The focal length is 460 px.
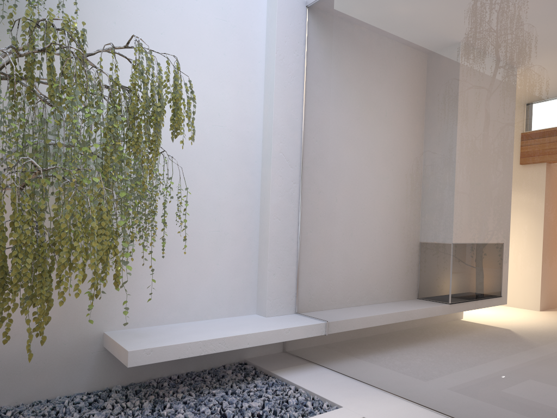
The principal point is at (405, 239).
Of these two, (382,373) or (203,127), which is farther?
(203,127)

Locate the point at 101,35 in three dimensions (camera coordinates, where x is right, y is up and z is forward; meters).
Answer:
(-2.18, 1.44, 3.22)

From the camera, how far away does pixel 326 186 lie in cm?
386

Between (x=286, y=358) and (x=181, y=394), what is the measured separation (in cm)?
102

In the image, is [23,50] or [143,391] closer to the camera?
[23,50]

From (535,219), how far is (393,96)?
1.48 meters

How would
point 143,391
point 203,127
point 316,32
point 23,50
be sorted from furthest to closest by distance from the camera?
1. point 316,32
2. point 203,127
3. point 143,391
4. point 23,50

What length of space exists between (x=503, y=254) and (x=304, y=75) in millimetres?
2677

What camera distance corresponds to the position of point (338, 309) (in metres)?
3.72

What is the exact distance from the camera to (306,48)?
4130mm

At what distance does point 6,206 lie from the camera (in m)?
2.91

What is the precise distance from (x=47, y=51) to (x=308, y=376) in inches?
103

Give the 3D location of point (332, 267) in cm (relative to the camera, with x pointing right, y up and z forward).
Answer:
(-62, -23, 379)

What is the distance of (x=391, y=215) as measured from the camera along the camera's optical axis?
327cm

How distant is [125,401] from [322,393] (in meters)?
1.32

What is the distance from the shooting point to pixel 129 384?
11.3ft

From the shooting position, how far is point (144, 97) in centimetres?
239

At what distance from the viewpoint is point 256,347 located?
4.13 meters

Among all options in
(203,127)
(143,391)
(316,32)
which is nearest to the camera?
(143,391)

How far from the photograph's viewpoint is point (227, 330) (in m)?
3.43

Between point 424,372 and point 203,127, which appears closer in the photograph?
point 424,372

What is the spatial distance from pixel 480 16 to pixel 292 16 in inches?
81.3

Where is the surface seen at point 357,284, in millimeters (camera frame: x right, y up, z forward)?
(-377, -343, 3535)
